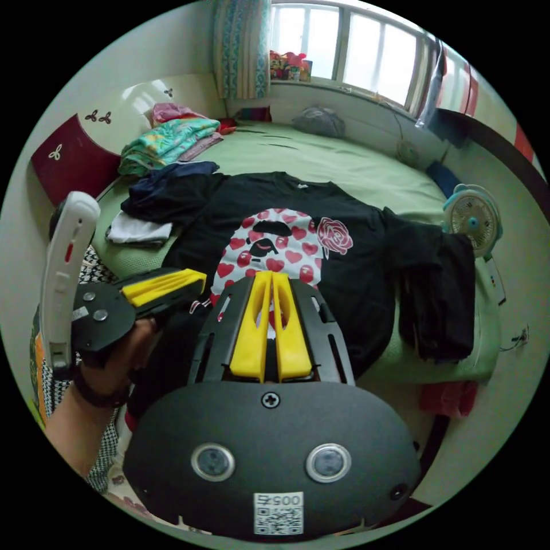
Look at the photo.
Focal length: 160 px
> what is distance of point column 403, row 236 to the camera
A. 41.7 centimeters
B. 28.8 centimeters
B
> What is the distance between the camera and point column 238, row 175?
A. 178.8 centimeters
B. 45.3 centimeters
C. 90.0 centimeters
B
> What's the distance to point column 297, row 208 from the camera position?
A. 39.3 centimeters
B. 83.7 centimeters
A
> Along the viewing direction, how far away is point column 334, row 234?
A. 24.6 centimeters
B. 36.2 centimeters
B
